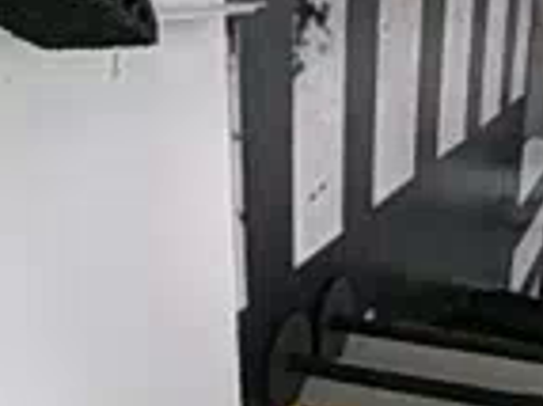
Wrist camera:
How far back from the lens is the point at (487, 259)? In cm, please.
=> Around 590.8 cm.
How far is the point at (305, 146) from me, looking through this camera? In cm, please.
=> Around 272.8 cm.
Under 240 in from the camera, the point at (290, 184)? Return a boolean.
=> True
